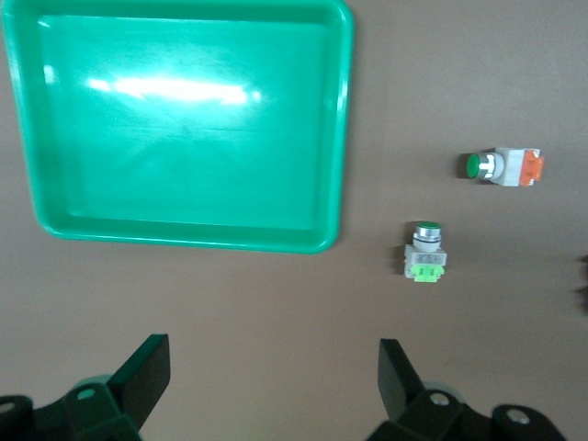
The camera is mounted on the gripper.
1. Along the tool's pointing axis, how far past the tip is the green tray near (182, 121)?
0.230 m
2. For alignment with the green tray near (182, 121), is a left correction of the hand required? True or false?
True
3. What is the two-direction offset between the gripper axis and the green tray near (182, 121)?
Left: 0.113 m and up: 0.153 m
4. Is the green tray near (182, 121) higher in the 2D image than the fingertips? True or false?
True
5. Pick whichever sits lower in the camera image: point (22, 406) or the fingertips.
Point (22, 406)
